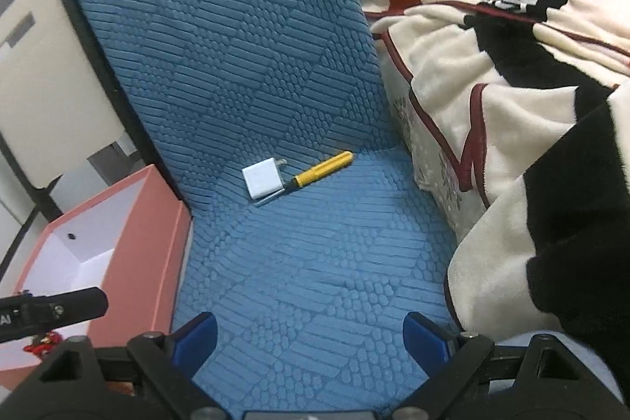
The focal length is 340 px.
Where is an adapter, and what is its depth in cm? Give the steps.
Pixel: (262, 179)
Opposite edges: (246, 186), (279, 173)
Apparent size = √((279 − 246)² + (186 − 173)²) = 35 px
Physical size ≈ 5.3 cm
Distance = focal length × physical size ÷ apparent size = 340 × 5.3 ÷ 35 = 51.5 cm
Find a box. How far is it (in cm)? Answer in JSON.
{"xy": [138, 264], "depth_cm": 39.1}
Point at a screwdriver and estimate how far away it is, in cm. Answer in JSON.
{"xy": [321, 170], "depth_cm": 48.8}
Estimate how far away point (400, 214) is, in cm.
44.8
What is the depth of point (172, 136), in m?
0.47
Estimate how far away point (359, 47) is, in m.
0.39
